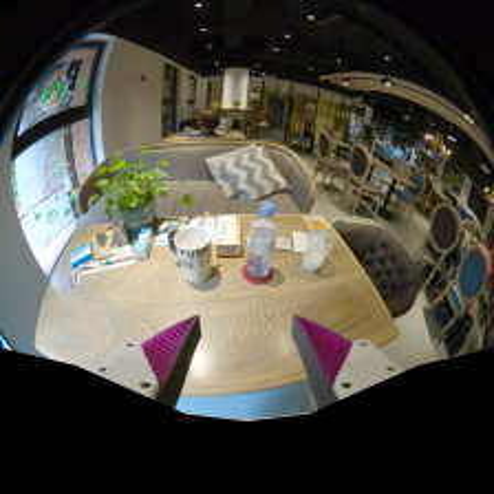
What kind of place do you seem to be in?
A café or restaurant seating area

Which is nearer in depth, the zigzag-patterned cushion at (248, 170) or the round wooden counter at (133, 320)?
The round wooden counter.

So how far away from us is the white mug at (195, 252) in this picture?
0.42 meters.

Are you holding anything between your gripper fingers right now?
No, there is nothing between my gripper fingers.

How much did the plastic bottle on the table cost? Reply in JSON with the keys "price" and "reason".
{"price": null, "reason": "I can't tell what the bottle cost from a photo."}

